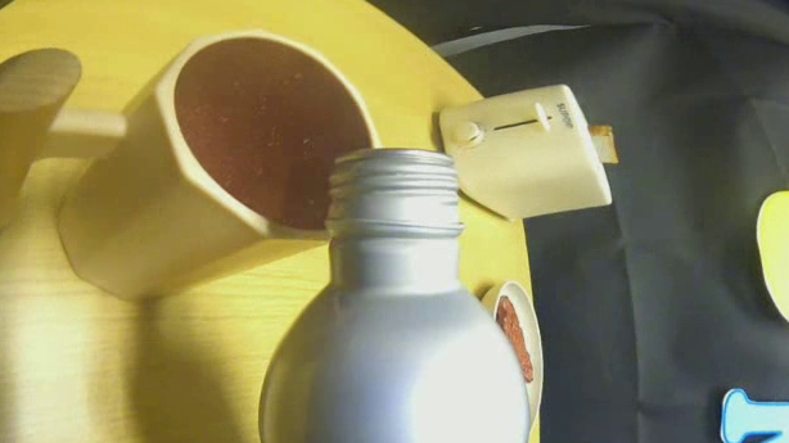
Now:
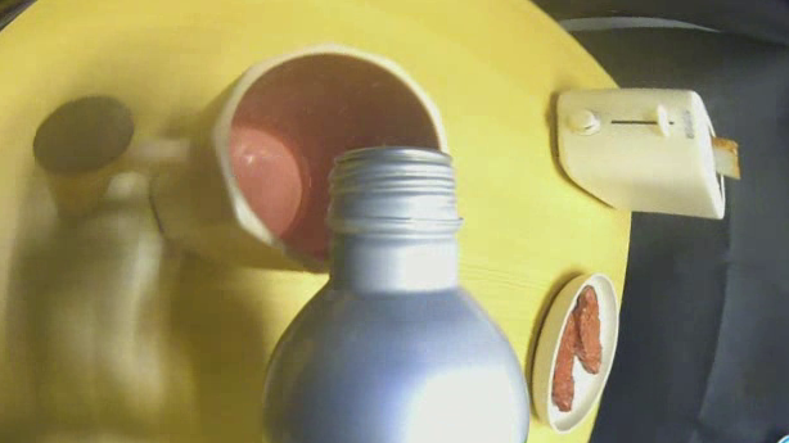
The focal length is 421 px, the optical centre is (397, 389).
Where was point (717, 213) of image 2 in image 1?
[606, 199]
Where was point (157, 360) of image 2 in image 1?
[91, 406]
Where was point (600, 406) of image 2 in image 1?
[542, 414]
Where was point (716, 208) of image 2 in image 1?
[604, 194]
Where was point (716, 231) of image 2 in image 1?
[605, 220]
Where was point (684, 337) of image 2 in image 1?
[601, 328]
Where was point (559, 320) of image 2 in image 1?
hidden
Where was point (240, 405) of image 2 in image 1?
out of view
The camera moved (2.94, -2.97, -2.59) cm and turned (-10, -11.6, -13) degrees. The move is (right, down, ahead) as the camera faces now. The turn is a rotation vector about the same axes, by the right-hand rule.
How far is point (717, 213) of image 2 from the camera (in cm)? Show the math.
In image 1: (606, 199)
Lens distortion: too large to triangulate
Estimated depth ≈ 34.1 cm
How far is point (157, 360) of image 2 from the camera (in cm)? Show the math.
In image 1: (91, 406)
Lens distortion: too large to triangulate
Estimated depth ≈ 20.3 cm
